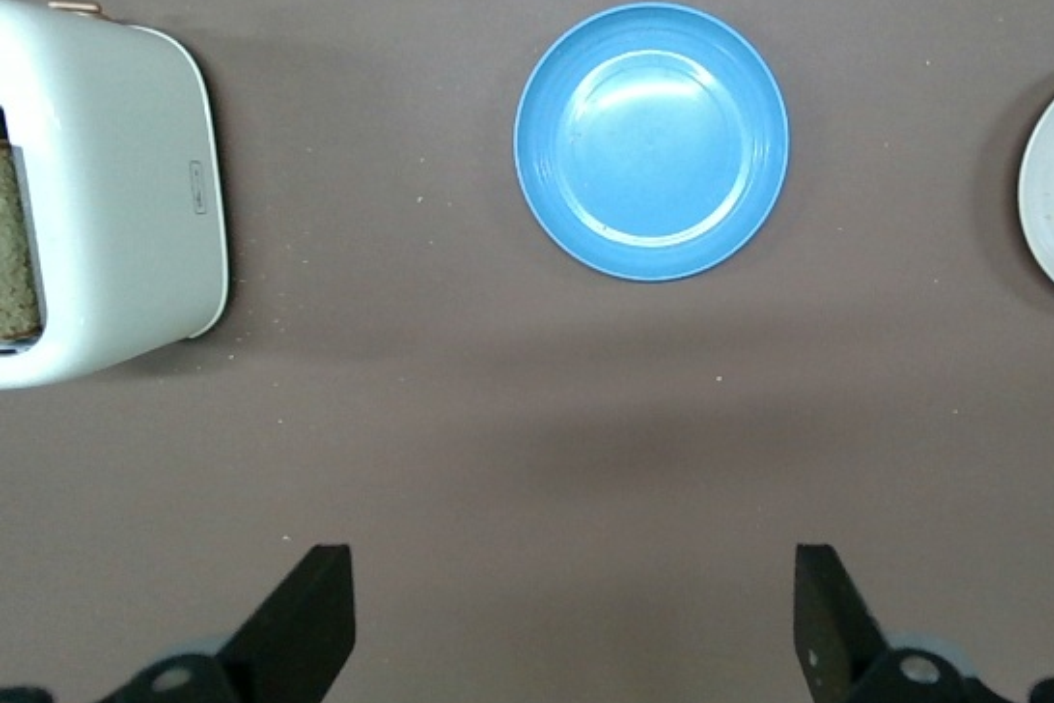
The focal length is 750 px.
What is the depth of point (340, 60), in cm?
55.7
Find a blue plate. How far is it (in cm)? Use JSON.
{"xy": [649, 124], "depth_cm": 55.7}
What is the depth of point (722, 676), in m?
0.636
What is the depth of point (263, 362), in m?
0.594
